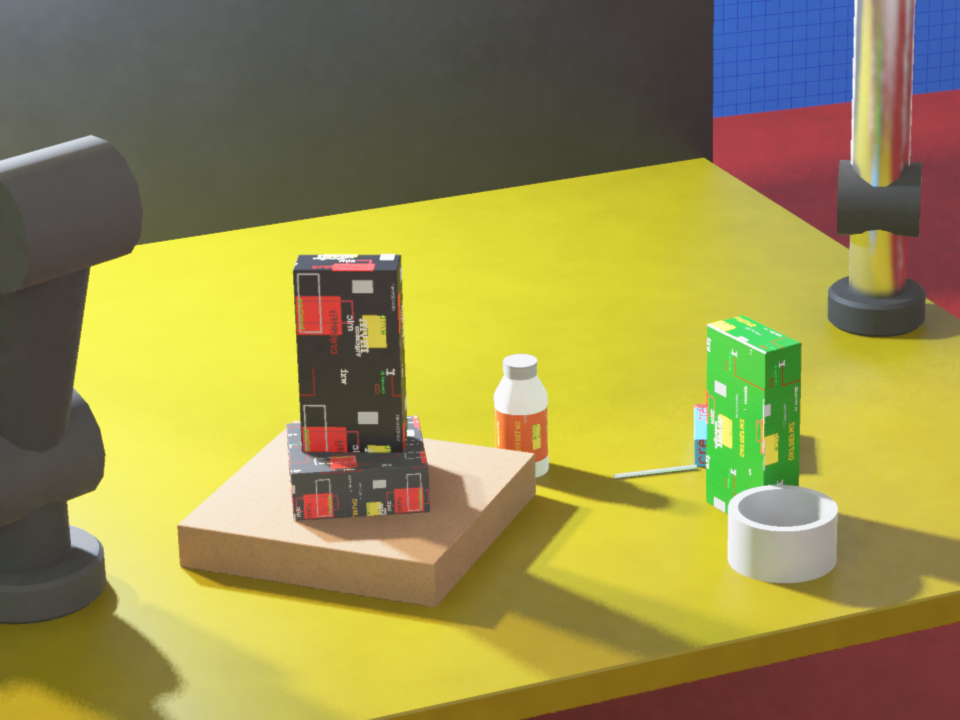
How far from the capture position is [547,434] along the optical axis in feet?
8.701

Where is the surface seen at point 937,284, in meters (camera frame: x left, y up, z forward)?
(-0.744, 0.123, 4.769)

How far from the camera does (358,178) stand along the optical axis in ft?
10.917

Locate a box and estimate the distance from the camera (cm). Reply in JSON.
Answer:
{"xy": [363, 545], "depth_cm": 243.7}

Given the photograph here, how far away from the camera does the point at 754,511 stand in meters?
2.503

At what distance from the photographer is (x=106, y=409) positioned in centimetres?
282.2

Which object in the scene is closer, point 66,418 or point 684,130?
point 66,418

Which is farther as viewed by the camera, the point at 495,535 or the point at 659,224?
the point at 659,224

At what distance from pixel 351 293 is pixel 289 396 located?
40.9 cm

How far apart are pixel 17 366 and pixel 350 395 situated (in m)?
0.306

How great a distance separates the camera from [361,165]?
332.3 centimetres

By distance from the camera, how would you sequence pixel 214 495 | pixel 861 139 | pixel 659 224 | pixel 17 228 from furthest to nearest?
pixel 659 224
pixel 861 139
pixel 214 495
pixel 17 228

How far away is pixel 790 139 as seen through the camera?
5493 mm

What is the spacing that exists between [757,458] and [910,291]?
20.47 inches

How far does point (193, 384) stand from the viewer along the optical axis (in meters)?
2.875

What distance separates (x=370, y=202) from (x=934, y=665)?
2.957ft

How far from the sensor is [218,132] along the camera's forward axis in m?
3.243

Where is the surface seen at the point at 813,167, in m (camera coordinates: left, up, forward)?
(-0.607, 0.350, 5.338)
